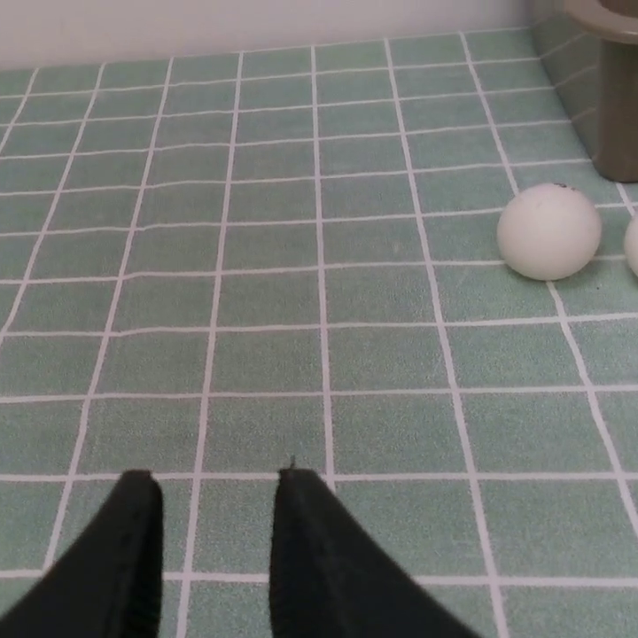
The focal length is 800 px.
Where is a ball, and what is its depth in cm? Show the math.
Position in the image: (549, 224)
Opposite edges: (549, 183), (549, 280)
Size in pixels = 280 - 183 = 97 px
True size ~ 4.0 cm
Depth = focal length * true size / size in pixels = 800 * 4.0 / 97 = 33.0 cm
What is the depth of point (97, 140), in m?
0.48
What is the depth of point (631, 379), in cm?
30.0
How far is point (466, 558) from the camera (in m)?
0.26
